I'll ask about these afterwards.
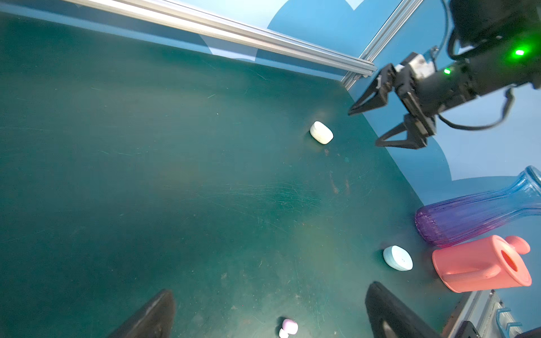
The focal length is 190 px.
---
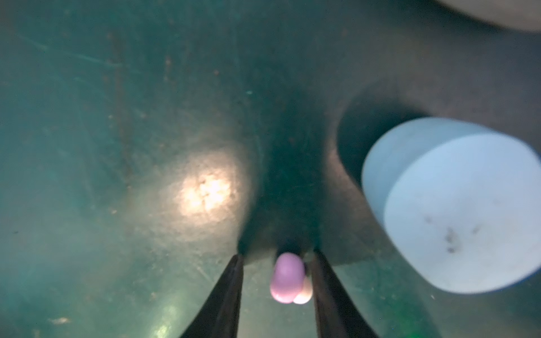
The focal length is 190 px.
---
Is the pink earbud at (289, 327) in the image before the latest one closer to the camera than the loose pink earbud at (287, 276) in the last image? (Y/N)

N.

